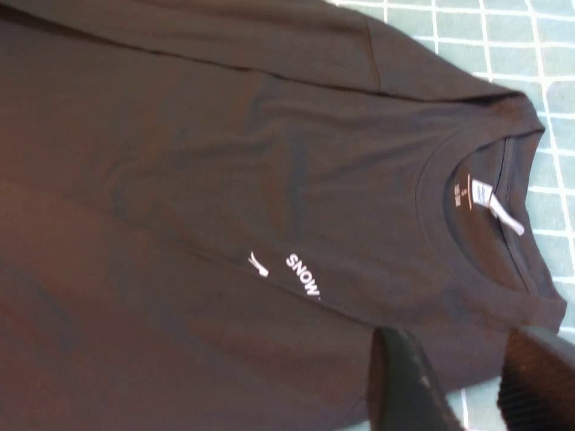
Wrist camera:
The spot at 550,136 has a depth from the camera of 46 cm.
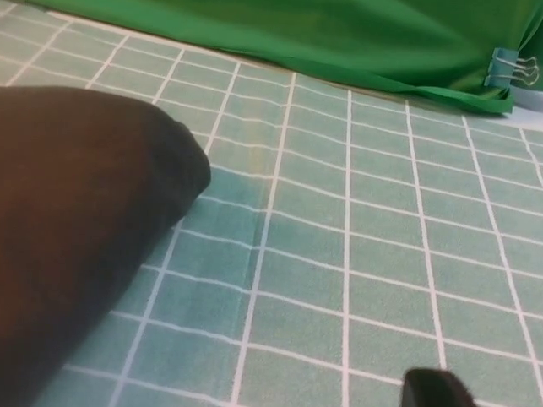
The spot at 315,351 has a depth from the camera of 33 cm.
